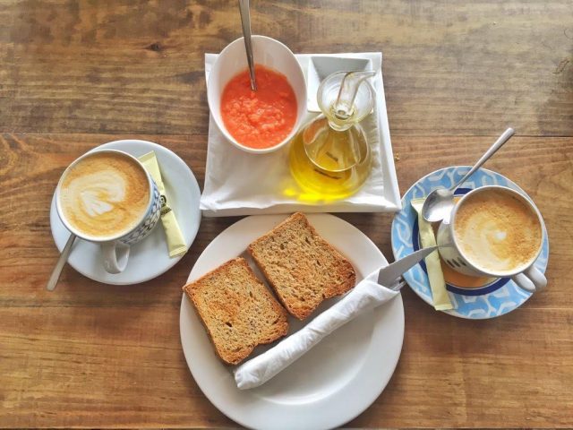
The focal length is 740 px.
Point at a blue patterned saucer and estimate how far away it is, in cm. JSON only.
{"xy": [460, 296], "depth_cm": 71.2}
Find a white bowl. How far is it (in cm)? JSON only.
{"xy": [239, 64], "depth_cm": 72.7}
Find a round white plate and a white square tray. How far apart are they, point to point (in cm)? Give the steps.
Round white plate: at (156, 242), depth ≈ 71.7 cm
White square tray: at (272, 171), depth ≈ 73.4 cm
Difference in the image plane ≈ 13.2 cm
Depth difference = 73.4 − 71.7 = 1.7 cm
Distance = √(difference in the image plane² + depth difference²) = √(13.2² + 1.7²) = 13.3 cm
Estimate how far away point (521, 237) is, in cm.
68.8
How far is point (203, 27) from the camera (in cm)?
78.6
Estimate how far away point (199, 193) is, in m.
0.727
